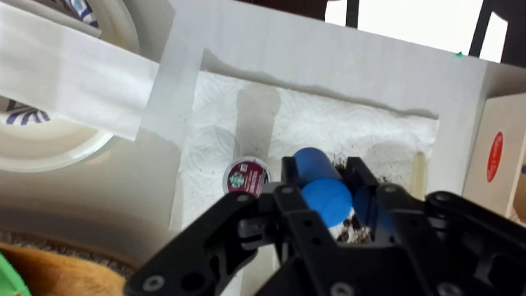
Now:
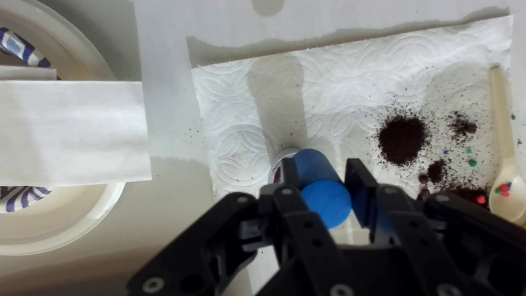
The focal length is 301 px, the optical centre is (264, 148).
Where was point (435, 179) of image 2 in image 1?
[356, 226]
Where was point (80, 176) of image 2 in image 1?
[80, 115]
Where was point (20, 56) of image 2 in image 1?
[79, 13]
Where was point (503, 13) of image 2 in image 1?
[433, 117]
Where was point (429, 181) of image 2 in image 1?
[350, 226]
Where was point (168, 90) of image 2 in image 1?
[175, 81]
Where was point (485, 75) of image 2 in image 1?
[411, 157]
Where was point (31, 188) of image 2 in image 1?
[36, 111]
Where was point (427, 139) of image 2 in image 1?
hidden
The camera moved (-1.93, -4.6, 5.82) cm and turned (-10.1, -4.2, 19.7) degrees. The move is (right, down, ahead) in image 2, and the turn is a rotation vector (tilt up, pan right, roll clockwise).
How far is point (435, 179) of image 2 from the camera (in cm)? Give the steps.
In image 1: (356, 226)
Lens distortion: small
Corrected for the turn = (356, 226) rotated by (10.1, 4.2, -19.7) degrees = (390, 134)
Disparity in x = 390 - 435 = -45 px
Pixels from centre = 390 - 264 = 126 px
Depth = (focal length × move right - pixels from centre × move ahead) / disparity = (301 × (-1.93) - 126 × 5.82) / (-45) = (-580.93 - 733.32) / (-45) = -1314.25 / (-45) = 29.2 cm
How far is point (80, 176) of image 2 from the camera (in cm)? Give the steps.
In image 1: (80, 115)
Lens distortion: small
Corrected for the turn = (80, 115) rotated by (10.1, 4.2, -19.7) degrees = (97, 123)
Disparity in y = 123 - 176 = -53 px
Pixels from centre = 123 - 148 = -25 px
Depth = (focal length × move down - pixels from centre × move ahead) / disparity = (301 × (-4.6) - (-25) × 5.82) / (-53) = (-1384.6 - (-145.5)) / (-53) = -1239.1 / (-53) = 23.4 cm
